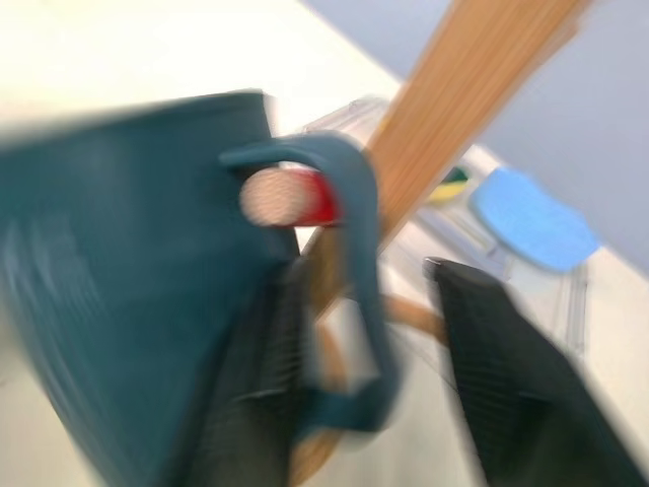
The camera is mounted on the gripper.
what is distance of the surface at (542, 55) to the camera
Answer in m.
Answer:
0.100 m.
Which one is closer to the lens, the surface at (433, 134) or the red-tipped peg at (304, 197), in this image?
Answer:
The red-tipped peg at (304, 197).
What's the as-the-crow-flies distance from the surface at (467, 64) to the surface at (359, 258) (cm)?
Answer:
6.2 cm.
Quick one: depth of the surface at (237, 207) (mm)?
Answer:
91 mm.
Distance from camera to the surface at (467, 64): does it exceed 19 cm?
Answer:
No.
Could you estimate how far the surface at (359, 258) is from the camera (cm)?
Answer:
8.4 cm.
